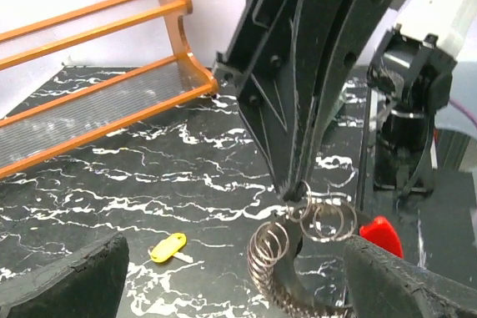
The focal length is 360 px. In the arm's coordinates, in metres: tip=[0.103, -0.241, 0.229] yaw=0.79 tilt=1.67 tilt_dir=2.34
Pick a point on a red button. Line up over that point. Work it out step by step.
Red button: at (378, 232)
Going straight down, the gripper lands: below the picture
Gap right in the picture ≈ 0.079 m
Gap up in the picture ≈ 0.044 m
Picture right, in the arm's axes = (cos(yaw), sin(yaw)) = (cos(0.79), sin(0.79)) = (0.704, 0.710)
Picture up, in the arm's axes = (-sin(yaw), cos(yaw)) = (-0.710, 0.704)
Move = gap right · picture right + gap up · picture up = 0.079 · (0.704, 0.710) + 0.044 · (-0.710, 0.704) = (0.024, 0.087) m
Target = tip + move = (0.103, -0.241) + (0.024, 0.087) = (0.127, -0.154) m
Length of the move = √(0.024² + 0.087²) = 0.090 m
Lined up to begin with (within 0.02 m)? 0.090 ≥ 0.02, so no
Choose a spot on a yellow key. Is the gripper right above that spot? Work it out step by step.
Yellow key: at (174, 242)
Going straight down, the gripper lands: below the picture
Gap right in the picture ≈ -0.102 m
Gap up in the picture ≈ 0.177 m
Picture right, in the arm's axes = (cos(yaw), sin(yaw)) = (cos(0.79), sin(0.79)) = (0.704, 0.710)
Picture up, in the arm's axes = (-sin(yaw), cos(yaw)) = (-0.710, 0.704)
Move = gap right · picture right + gap up · picture up = -0.102 · (0.704, 0.710) + 0.177 · (-0.710, 0.704) = (-0.197, 0.052) m
Target = tip + move = (0.103, -0.241) + (-0.197, 0.052) = (-0.094, -0.189) m
Length of the move = √((-0.197)² + 0.052²) = 0.204 m
Lined up (within 0.02 m)? 0.204 ≥ 0.02, so no
